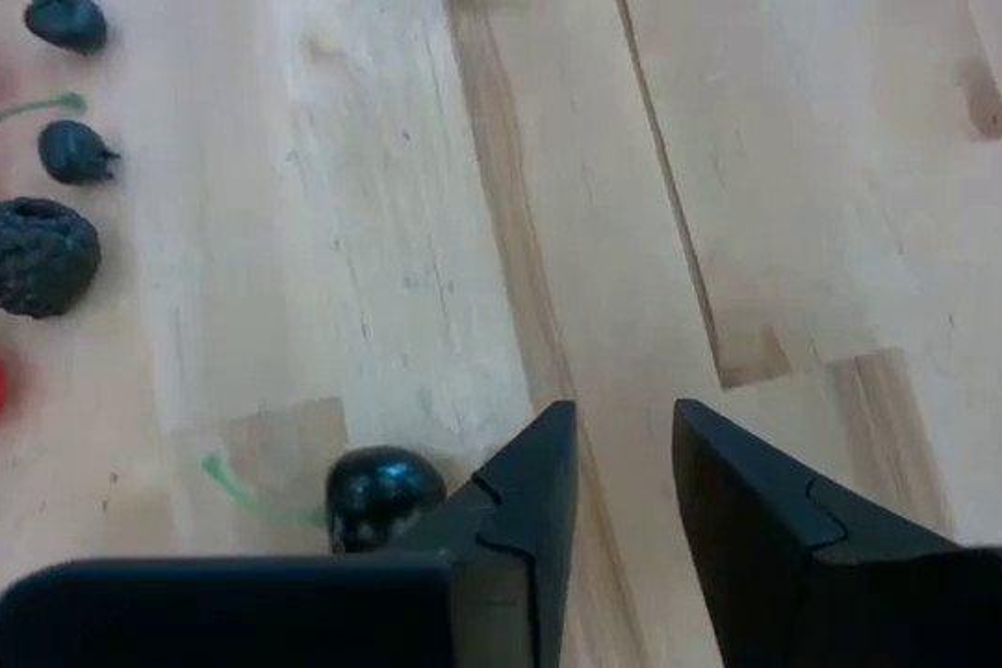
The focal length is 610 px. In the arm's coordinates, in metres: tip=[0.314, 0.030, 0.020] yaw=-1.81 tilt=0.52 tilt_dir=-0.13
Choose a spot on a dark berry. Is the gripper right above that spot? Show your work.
Dark berry: at (45, 242)
Spot straight below the gripper: (634, 435)
Gap right in the picture: about -0.129 m
Gap up in the picture: about 0.042 m
Picture right, in the arm's axes = (cos(yaw), sin(yaw)) = (cos(-1.81), sin(-1.81)) = (-0.237, -0.972)
Picture up, in the arm's axes = (-sin(yaw), cos(yaw)) = (0.972, -0.237)
Move = gap right * picture right + gap up * picture up = -0.129 * (-0.237, -0.972) + 0.042 * (0.972, -0.237) = (0.071, 0.115) m
New position = tip + move = (0.314, 0.030) + (0.071, 0.115) = (0.385, 0.145) m
Length of the move = sqrt(0.071^2 + 0.115^2) = 0.135 m
Lined up (within 0.02 m)? 0.135 >= 0.02, so no
